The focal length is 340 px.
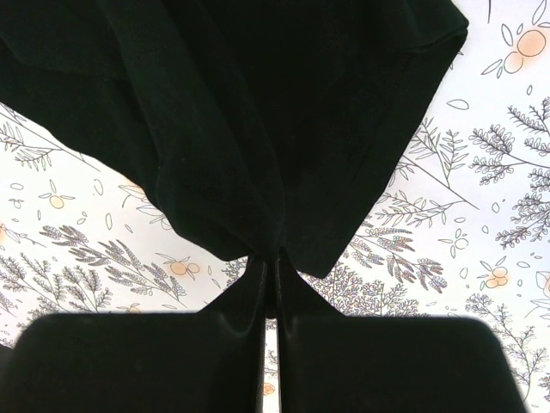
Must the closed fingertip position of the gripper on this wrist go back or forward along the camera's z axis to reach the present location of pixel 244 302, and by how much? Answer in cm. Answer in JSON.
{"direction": "back", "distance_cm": 6.3}

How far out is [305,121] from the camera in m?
0.181

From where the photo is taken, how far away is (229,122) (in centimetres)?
16.8

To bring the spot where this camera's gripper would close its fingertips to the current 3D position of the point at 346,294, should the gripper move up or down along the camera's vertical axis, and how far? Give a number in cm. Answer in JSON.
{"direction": "down", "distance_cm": 4.0}

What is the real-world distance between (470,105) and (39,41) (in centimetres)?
22.1

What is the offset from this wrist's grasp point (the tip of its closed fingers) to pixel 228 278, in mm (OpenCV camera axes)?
(-32, 29, 88)

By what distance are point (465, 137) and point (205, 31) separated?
0.145 metres

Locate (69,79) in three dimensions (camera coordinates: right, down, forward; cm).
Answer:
(-11.1, -7.1, 18.0)

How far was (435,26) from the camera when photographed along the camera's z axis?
0.147 meters

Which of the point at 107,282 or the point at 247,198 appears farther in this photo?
the point at 107,282

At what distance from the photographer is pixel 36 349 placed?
3.2cm

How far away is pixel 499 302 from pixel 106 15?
29.2cm

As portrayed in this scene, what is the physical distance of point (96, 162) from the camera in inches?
7.96

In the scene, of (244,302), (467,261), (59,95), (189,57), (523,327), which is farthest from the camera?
(523,327)

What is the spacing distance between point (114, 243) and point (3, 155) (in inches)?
3.28

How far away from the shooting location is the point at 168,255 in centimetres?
23.1

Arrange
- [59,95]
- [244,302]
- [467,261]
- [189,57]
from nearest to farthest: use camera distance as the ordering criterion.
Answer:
[244,302] → [189,57] → [59,95] → [467,261]

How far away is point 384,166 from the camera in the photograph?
189mm

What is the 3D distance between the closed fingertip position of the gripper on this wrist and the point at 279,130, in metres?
0.072

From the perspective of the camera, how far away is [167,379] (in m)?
0.030

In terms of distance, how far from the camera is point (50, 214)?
222 mm

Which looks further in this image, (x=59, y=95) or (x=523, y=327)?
(x=523, y=327)

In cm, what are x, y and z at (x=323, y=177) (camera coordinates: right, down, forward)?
(2.8, -1.9, 19.6)

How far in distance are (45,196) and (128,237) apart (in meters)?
0.058

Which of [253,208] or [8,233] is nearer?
[253,208]

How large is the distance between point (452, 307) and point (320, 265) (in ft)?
0.332

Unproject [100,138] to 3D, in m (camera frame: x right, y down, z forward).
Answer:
(-0.102, -0.041, 0.195)
